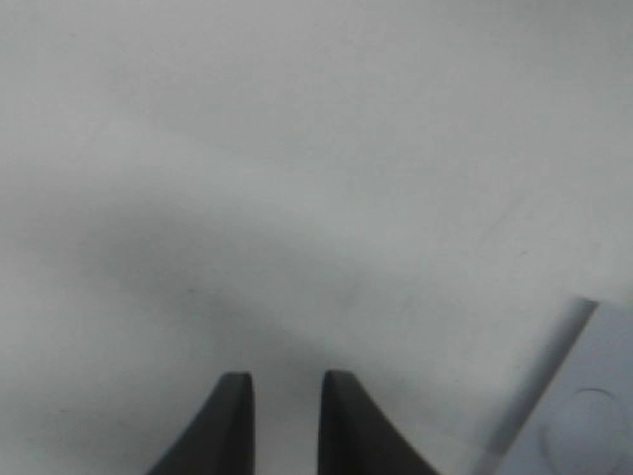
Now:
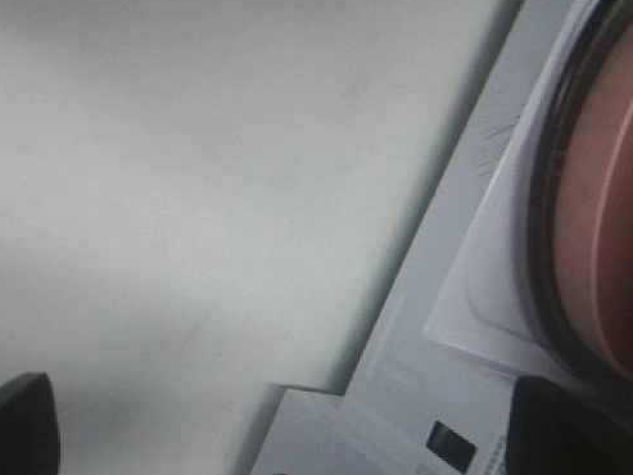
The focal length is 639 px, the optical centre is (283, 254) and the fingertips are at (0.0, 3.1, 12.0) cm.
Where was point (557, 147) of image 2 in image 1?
out of view
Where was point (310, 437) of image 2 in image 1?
out of view
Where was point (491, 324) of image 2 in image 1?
out of view
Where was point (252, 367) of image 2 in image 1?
[557, 273]
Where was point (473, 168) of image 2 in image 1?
out of view
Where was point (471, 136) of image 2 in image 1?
out of view
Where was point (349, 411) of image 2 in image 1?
out of view
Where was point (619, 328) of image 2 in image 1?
out of view
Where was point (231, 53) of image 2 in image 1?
out of view
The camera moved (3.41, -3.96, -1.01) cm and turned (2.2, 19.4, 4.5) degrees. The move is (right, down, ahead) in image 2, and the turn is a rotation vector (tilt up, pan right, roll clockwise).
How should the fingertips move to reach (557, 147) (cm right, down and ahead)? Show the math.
Same point in image 1: out of view, so can't triangulate
Estimated depth ≈ 27.1 cm
Right of the camera = (x - centre x) · depth / focal length = (557 - 283) · 27.1 / 639 = 11.6 cm
Down from the camera = (y - centre y) · depth / focal length = (147 - 254) · 27.1 / 639 = -4.5 cm
Offset = (right, down, depth) - fingertips = (11.6, -4.5, 27.1) - (0.0, 3.1, 12.0) = (11.6, -7.6, 15.1) cm
Between the fingers? no
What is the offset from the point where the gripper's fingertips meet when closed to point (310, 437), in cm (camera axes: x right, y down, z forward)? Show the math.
Same point in image 1: out of view, so can't triangulate
Estimated depth ≈ 27.1 cm
Right of the camera = (x - centre x) · depth / focal length = (310 - 283) · 27.1 / 639 = 1.1 cm
Down from the camera = (y - centre y) · depth / focal length = (437 - 254) · 27.1 / 639 = 7.8 cm
Offset = (right, down, depth) - fingertips = (1.1, 7.8, 27.1) - (0.0, 3.1, 12.0) = (1.1, 4.7, 15.1) cm
Between the fingers? no
